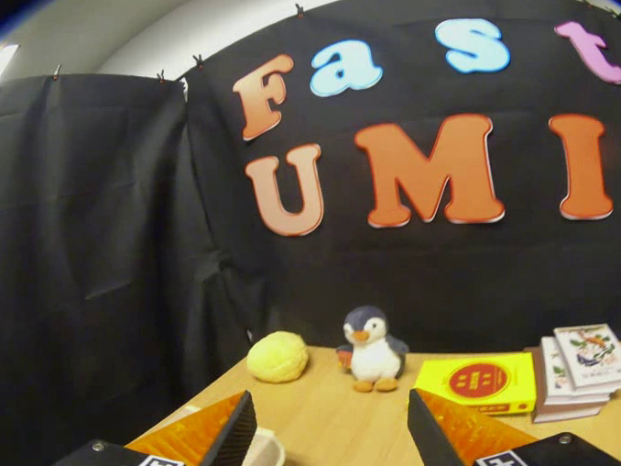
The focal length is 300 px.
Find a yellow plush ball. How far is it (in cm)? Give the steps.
Location: (277, 357)
Edge pixels: (245, 357), (309, 357)
Apparent span = 309 - 245 = 64 px
True span: about 16.8 cm
Distance = focal length * true span / apparent span = 300 * 16.8 / 64 = 78.8 cm
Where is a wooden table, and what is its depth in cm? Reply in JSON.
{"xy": [349, 430], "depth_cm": 54.3}
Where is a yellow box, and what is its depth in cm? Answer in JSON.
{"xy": [478, 381], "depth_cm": 54.3}
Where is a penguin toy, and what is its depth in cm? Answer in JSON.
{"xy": [372, 349], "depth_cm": 67.4}
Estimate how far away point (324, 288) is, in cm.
102.4
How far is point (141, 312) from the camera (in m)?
0.960
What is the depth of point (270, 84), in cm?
85.6
